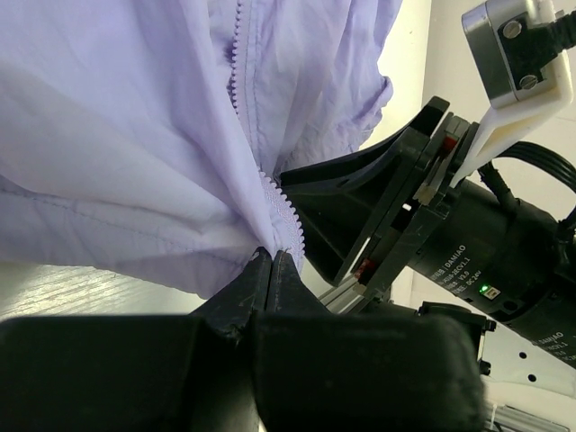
**Question:** Would the spot at pixel (25,223) be farther from the viewpoint than the spot at pixel (529,277)?
1. No 2. Yes
**Answer:** 1

**Question:** How much farther into the scene does the spot at pixel (244,256) lie than the spot at pixel (203,314)?
1. 127 mm 2. 16 mm 3. 31 mm 4. 63 mm
**Answer:** 4

**Question:** whether the spot at pixel (445,155) is farther from the viewer than the spot at pixel (12,101)
1. No 2. Yes
**Answer:** 2

**Question:** Let me know the depth of the spot at pixel (457,76).
1. 446 mm 2. 652 mm
**Answer:** 2

**Question:** Checking: how far is the spot at pixel (445,155) from the spot at pixel (203,314)?
1. 130 mm 2. 192 mm
**Answer:** 1

**Question:** Find the real distance, not the image one, between the spot at pixel (12,101) and the spot at pixel (25,223).
1. 19 mm 2. 39 mm 3. 79 mm 4. 160 mm
**Answer:** 2

